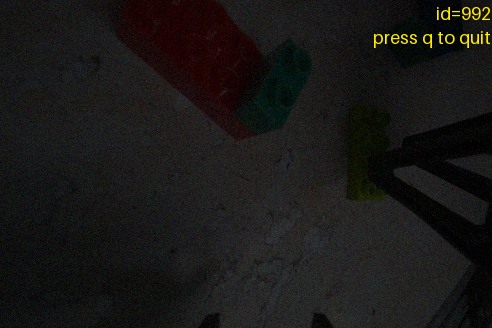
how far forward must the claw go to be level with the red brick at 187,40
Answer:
4.3 cm.
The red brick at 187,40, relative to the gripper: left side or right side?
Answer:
Left.
